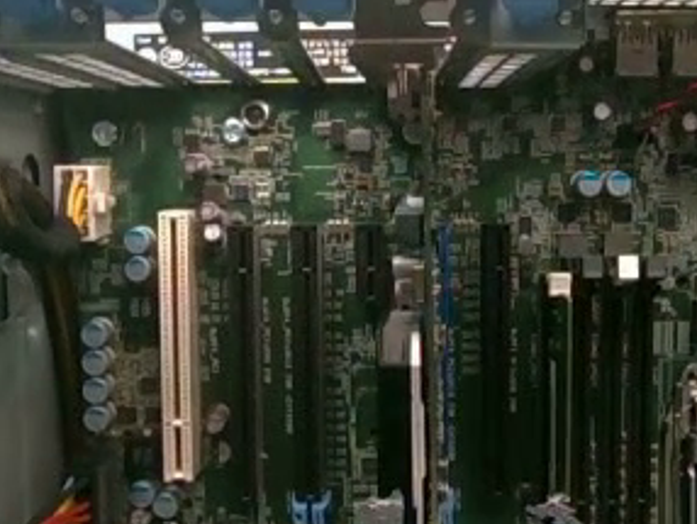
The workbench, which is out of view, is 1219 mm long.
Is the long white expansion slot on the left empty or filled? It is empty.
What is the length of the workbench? The workbench is 1219 mm long.
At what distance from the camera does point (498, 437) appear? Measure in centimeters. 31.4 cm
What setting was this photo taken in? It was taken looking inside an open computer case.
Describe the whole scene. The photo looks into a computer case at a green circuit board covered in small components. A long white slot stands on the left, with several black slots and an upright card further right. Blue-topped round capacitors are dotted around, and a row of metal slot covers runs along the top.
